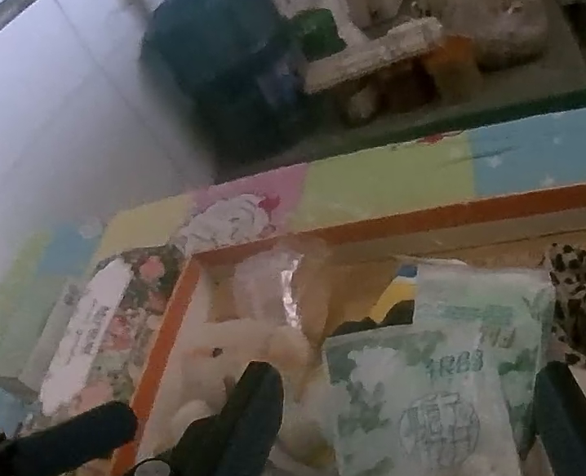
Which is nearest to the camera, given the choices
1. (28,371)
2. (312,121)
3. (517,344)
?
(517,344)

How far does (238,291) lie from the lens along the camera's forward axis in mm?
273

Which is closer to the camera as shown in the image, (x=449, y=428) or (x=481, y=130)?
(x=449, y=428)

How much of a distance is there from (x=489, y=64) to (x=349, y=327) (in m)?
0.79

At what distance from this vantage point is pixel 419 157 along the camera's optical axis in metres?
0.34

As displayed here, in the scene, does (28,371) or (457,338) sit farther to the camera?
(28,371)

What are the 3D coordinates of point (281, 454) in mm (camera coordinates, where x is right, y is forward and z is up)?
(-8, 189, -86)

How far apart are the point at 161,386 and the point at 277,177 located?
7.67 inches

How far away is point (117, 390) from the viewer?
0.26m

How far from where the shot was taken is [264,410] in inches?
4.28

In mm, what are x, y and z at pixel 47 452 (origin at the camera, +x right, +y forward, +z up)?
(-102, 171, -82)

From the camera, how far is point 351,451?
14.2 cm

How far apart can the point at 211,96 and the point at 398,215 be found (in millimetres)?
821

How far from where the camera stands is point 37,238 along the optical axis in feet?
2.09

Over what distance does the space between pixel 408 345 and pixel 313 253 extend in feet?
0.40

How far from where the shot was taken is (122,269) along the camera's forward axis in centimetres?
31.7

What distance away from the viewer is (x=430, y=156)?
33.1cm

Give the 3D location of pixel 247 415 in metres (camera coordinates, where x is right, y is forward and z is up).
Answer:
(-0.011, 0.100, -0.036)

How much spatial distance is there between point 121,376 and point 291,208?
17.3cm

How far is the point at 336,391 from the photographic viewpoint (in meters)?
0.15

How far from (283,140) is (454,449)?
939 millimetres

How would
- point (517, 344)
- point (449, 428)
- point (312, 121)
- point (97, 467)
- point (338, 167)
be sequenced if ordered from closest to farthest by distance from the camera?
point (449, 428) < point (517, 344) < point (97, 467) < point (338, 167) < point (312, 121)

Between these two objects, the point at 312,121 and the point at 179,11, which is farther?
the point at 312,121
